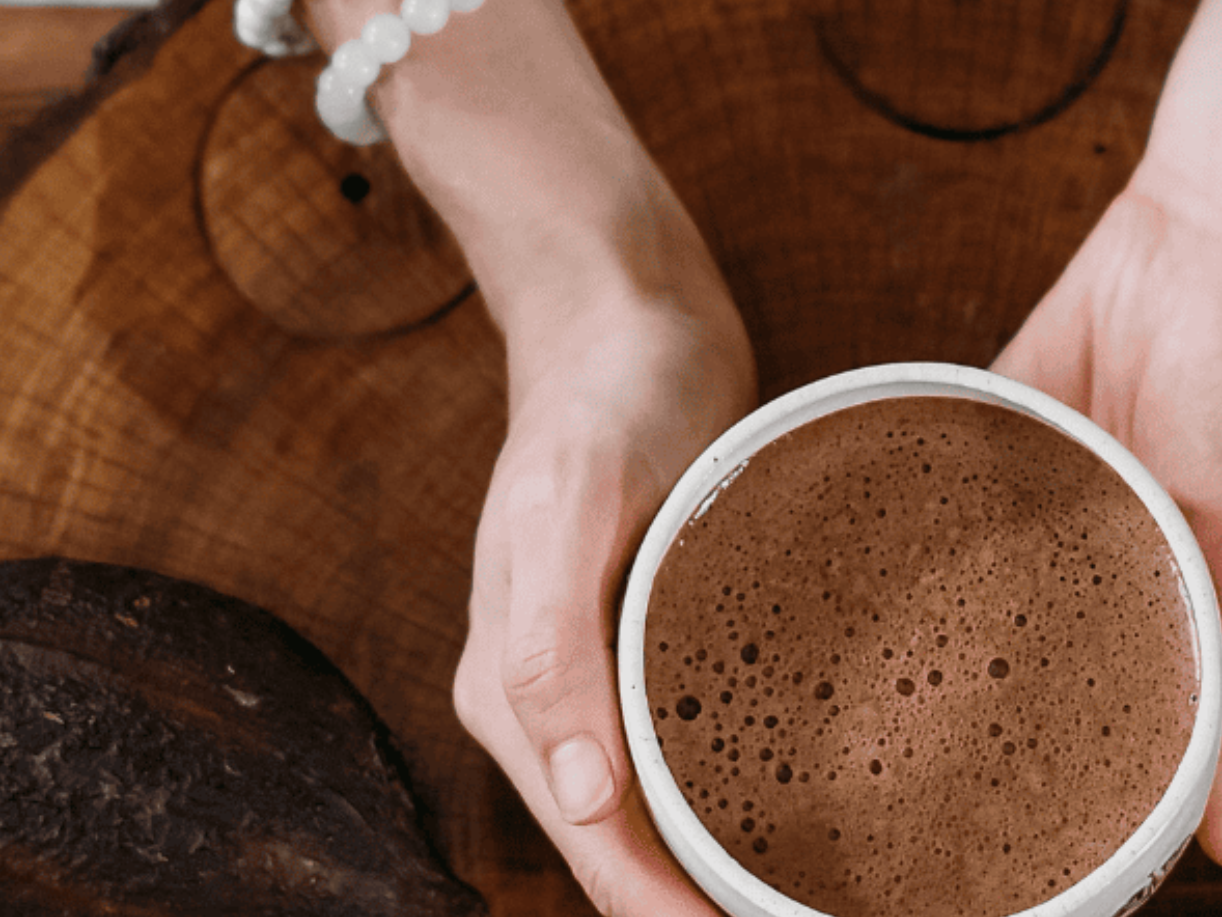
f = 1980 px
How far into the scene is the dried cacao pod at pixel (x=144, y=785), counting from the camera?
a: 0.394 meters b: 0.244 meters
a: 0.394 meters

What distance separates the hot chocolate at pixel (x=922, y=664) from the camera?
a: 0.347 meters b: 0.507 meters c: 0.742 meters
a: 0.347 meters

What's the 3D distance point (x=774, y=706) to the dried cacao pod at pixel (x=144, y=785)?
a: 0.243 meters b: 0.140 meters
b: 0.140 meters

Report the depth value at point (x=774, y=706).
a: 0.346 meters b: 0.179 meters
a: 0.346 meters

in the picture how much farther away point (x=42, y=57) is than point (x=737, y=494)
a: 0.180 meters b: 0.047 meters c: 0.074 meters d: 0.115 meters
a: 0.180 meters

